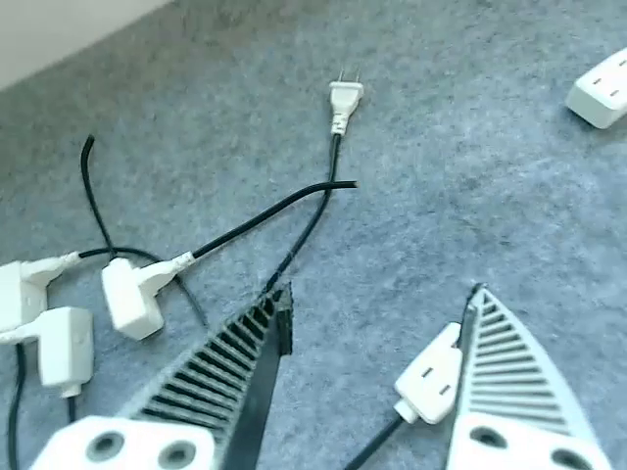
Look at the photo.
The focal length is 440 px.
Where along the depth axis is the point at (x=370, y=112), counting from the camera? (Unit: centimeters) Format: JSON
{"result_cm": 31.5}
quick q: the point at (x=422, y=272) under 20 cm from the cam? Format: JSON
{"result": false}
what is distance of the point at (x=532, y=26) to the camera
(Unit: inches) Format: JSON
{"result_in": 12.0}
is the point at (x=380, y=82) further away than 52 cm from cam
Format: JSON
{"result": false}
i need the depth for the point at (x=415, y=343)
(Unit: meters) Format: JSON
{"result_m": 0.254}
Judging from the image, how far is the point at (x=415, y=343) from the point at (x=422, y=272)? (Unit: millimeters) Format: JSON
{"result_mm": 42}
